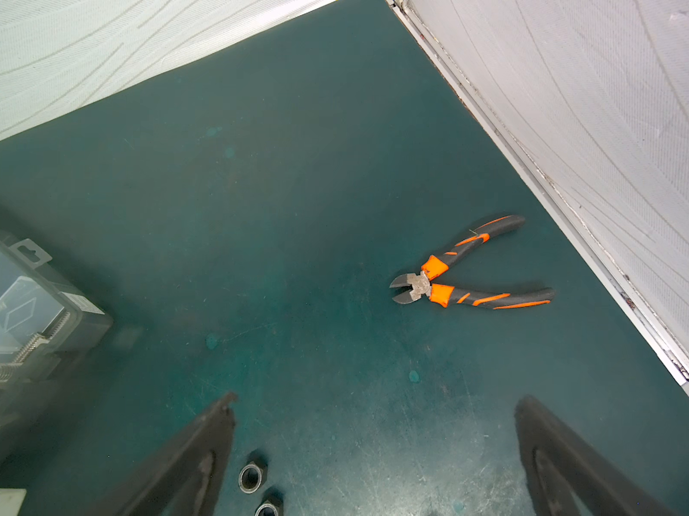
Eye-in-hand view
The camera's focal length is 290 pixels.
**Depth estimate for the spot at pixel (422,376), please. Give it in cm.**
27.8cm or so.

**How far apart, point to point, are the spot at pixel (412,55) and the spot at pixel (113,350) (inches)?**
Estimated: 19.5in.

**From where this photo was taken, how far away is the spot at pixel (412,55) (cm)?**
39.3cm.

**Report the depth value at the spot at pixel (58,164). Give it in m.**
Maybe 0.431m.

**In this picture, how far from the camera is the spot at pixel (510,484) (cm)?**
I'd estimate 24.2cm.

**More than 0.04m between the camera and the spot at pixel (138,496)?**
Yes.

